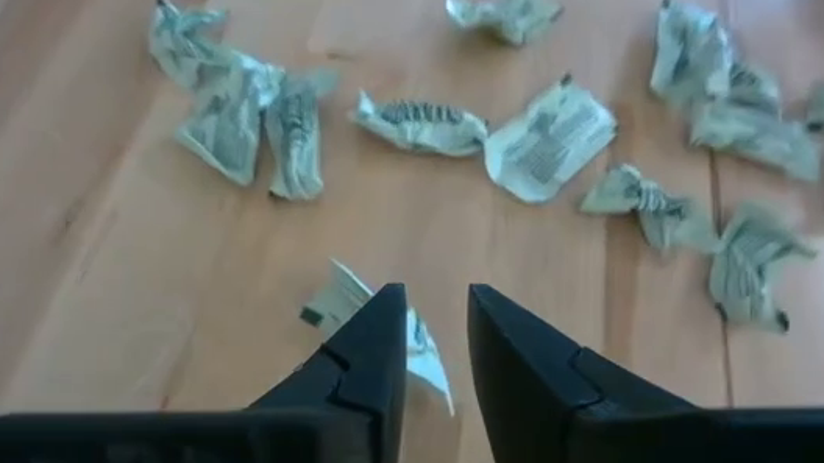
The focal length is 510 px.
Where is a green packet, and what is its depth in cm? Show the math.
Location: (674, 220)
Edges: (598, 184), (717, 244)
Size in pixels = √((717 − 598)² + (244 − 184)²) = 133 px
True size ≈ 5.0 cm
Distance from the camera = focal length × true size ÷ size in pixels = 510 × 5.0 ÷ 133 = 19.2 cm
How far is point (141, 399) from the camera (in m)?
0.149
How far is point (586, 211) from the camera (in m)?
0.189
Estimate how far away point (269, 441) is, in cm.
3.4
